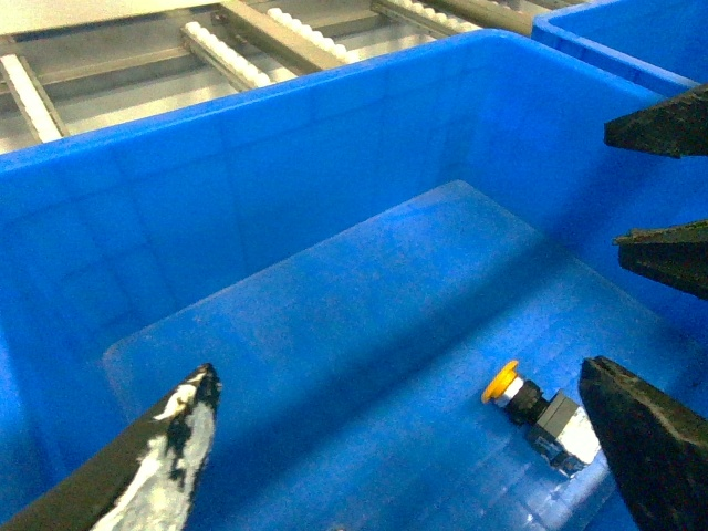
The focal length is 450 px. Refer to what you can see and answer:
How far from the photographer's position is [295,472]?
28.8 cm

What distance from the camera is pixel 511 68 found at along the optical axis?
0.397m

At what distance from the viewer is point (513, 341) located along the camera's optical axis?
0.371 metres

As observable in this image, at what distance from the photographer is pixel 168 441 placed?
74 mm

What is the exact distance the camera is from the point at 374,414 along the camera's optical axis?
320 mm

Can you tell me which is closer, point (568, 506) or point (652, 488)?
point (652, 488)

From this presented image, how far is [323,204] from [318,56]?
0.410m

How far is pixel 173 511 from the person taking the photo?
0.073m

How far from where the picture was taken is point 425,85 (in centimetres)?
37.4

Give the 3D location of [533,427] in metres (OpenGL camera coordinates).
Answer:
(0.115, -0.102, -0.298)

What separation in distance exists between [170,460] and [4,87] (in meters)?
0.796

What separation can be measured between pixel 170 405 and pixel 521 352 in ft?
1.084

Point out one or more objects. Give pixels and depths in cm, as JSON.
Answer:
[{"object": "yellow button", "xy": [535, 406], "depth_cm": 30.7}]

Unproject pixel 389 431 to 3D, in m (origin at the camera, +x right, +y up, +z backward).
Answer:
(0.019, -0.110, -0.312)

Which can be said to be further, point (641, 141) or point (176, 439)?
point (641, 141)

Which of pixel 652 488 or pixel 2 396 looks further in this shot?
pixel 2 396

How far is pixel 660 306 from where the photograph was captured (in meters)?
0.392

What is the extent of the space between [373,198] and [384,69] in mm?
126
